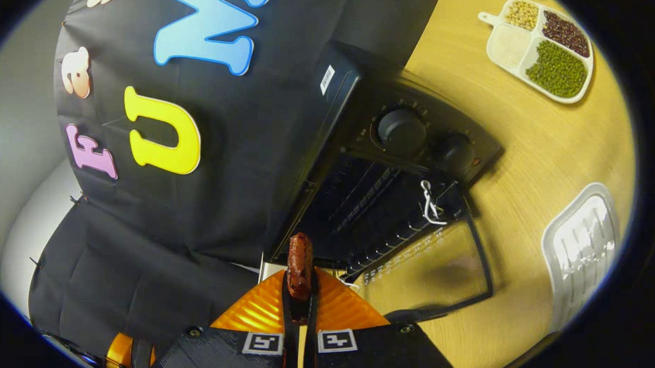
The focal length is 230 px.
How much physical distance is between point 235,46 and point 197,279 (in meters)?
1.045

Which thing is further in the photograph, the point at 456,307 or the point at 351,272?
the point at 351,272

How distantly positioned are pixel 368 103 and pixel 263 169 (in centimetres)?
52.5

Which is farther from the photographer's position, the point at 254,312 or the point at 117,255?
the point at 117,255

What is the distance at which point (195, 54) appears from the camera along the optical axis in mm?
375

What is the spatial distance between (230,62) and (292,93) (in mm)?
171

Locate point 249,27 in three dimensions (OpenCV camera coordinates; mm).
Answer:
(-151, -381, 349)

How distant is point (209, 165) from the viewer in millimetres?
617

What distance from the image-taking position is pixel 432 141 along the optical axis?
0.175 metres

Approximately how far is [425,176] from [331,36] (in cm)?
37.0

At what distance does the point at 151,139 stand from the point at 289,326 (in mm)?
745

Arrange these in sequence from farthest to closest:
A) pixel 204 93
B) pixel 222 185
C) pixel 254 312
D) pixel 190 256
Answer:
pixel 190 256 → pixel 222 185 → pixel 204 93 → pixel 254 312

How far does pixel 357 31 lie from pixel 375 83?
1.133 ft

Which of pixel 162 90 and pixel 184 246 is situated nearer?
pixel 162 90

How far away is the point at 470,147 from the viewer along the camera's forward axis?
0.558 feet

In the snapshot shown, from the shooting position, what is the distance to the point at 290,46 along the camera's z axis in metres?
0.386

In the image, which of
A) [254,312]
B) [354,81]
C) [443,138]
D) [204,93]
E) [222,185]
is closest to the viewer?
[254,312]

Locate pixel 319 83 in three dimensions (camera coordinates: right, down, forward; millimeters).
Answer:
(-6, -126, 229)

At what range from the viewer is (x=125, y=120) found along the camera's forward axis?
0.475 m

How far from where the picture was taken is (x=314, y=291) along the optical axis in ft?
0.345

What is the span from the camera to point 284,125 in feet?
1.740

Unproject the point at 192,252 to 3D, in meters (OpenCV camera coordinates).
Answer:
(-0.601, 0.366, 0.849)

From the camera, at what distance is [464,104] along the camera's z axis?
0.250 m
